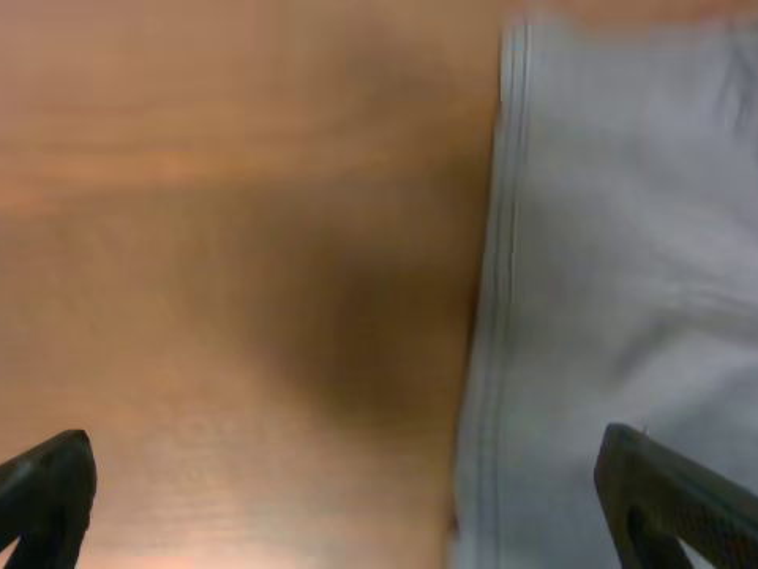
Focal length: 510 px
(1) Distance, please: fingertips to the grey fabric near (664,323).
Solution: Approximately 20.4cm.
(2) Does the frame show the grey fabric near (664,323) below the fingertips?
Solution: No.
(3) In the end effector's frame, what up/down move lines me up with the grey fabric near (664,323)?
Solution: 4.3cm down.
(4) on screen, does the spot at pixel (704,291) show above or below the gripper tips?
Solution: Above.
